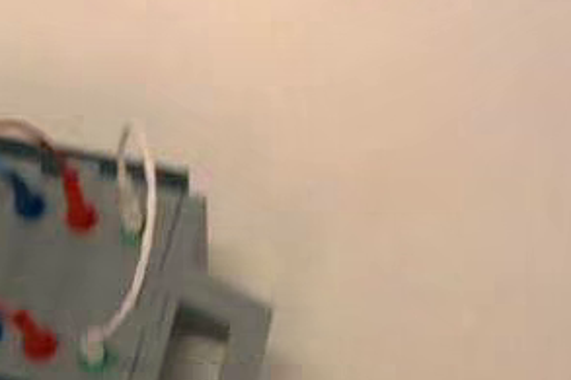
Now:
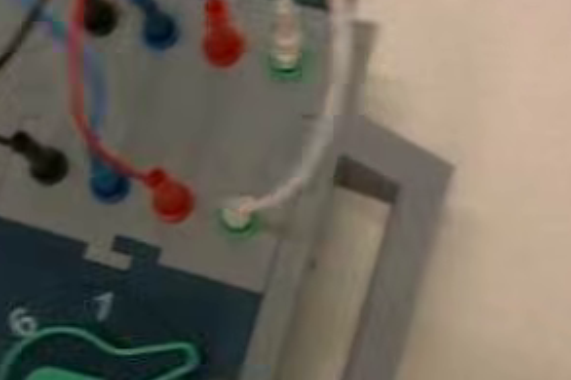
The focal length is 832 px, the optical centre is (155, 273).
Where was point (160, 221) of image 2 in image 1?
[29, 361]
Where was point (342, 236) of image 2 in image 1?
[185, 373]
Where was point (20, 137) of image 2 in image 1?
out of view
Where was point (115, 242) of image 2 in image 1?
out of view
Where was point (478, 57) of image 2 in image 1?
[304, 231]
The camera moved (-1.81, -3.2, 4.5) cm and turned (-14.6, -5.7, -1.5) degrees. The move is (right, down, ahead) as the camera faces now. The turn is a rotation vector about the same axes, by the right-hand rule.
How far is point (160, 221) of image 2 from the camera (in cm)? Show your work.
Match in image 1: (29, 361)
Lens distortion: small
With the camera's turn undone = (29, 361) rotated by (14.6, 5.7, 1.5) degrees = (113, 146)
Parallax in y = 146 − 221 = -75 px
Pixels from centre = 146 − 273 = -127 px
Depth = (focal length × move down − pixels from centre × move ahead) ÷ parallax = (832 × (-3.2) − (-127) × 4.5) ÷ (-75) = (-2662.4 − (-571.5)) ÷ (-75) = -2090.9 ÷ (-75) = 27.9 cm
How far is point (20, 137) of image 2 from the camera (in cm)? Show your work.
Match in image 1: out of view, so can't triangulate
Depth by eye ≈ 25.6 cm
